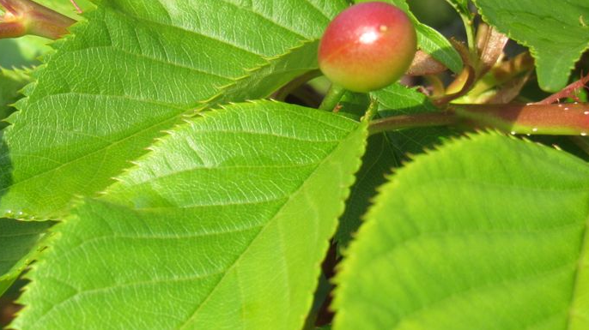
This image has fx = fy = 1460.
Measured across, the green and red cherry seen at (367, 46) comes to 0.4 in.
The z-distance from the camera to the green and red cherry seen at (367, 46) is 5.8 in.
